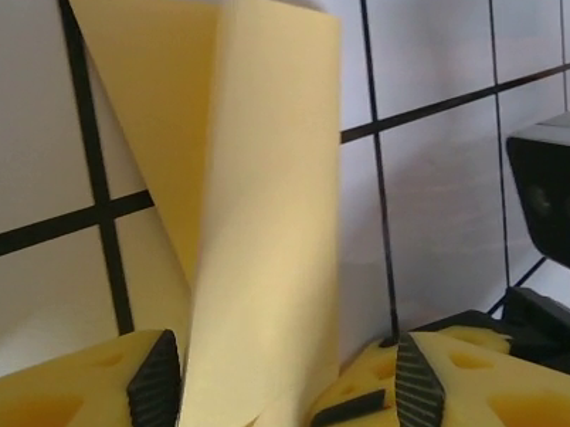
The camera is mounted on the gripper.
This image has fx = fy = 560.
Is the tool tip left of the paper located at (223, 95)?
nope
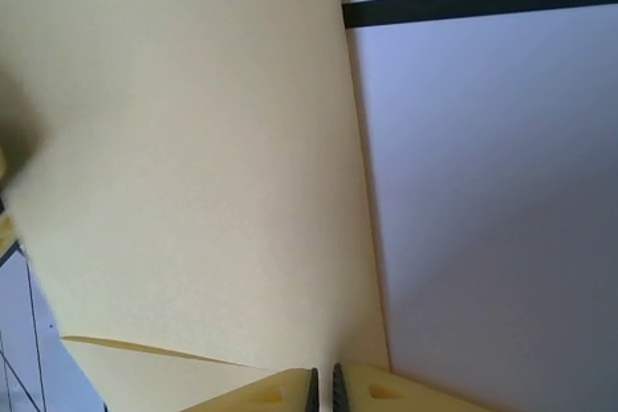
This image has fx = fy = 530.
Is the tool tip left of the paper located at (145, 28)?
nope
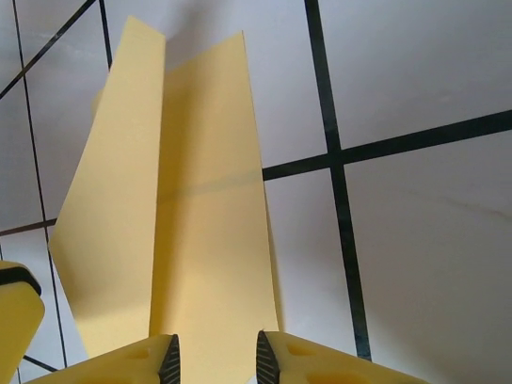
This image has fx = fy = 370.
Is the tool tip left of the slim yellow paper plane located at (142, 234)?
nope
